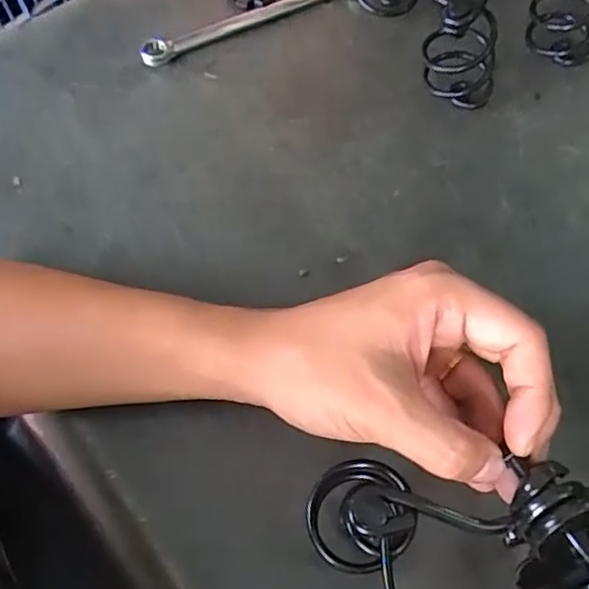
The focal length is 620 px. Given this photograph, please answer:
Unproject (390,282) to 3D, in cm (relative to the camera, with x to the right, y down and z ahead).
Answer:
(4.0, -0.4, 25.5)

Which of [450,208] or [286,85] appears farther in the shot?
[286,85]

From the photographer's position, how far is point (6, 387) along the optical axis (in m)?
0.301

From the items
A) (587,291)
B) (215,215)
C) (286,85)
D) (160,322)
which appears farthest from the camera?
(286,85)

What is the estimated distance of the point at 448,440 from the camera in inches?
9.04

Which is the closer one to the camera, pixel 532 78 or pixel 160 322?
pixel 160 322

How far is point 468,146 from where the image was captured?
1.275 ft

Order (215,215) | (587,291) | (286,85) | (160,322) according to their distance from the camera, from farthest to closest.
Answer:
(286,85)
(215,215)
(587,291)
(160,322)

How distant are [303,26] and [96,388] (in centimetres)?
30.0

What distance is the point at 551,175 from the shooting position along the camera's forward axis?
36.7 cm

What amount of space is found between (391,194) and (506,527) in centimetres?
20.9

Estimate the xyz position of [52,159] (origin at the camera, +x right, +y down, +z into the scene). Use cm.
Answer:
(-15.1, -8.4, 40.5)

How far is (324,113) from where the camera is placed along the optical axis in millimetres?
414

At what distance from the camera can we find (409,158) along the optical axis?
1.271 feet

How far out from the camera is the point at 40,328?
29.2cm

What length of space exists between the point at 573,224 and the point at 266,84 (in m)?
0.219

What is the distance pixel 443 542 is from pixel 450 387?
0.072 m

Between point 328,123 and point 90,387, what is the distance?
22.5cm

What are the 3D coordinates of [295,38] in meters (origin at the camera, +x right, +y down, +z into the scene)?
(0.002, -0.179, 0.450)

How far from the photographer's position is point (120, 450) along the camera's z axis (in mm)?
318

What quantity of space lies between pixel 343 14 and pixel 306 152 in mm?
124

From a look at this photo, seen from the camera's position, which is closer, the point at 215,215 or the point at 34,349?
the point at 34,349

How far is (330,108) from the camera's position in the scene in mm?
415
